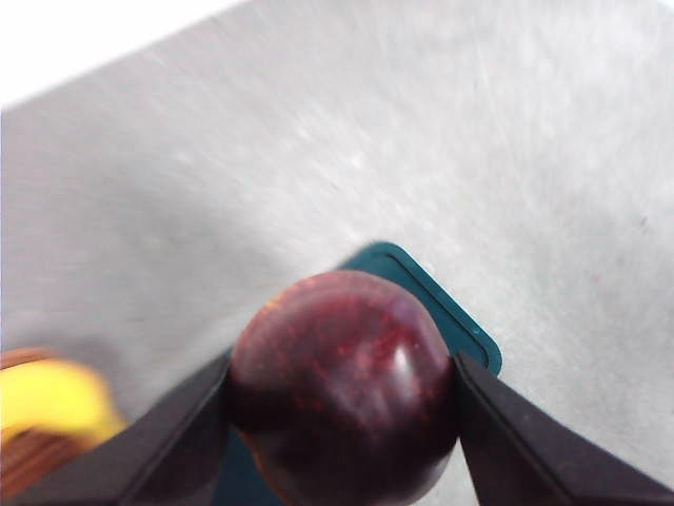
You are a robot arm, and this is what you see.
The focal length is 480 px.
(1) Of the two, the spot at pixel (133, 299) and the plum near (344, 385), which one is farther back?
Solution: I'd go with the spot at pixel (133, 299).
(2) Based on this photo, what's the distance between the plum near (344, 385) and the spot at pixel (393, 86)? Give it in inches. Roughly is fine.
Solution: They're about 20 in apart.
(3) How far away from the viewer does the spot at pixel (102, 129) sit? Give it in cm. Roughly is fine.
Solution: Its depth is about 50 cm.
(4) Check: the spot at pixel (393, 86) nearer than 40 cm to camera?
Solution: no
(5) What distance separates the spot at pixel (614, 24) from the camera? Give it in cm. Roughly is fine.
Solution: The depth is 65 cm.
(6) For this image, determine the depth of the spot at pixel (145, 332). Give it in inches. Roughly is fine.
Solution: About 16 in.
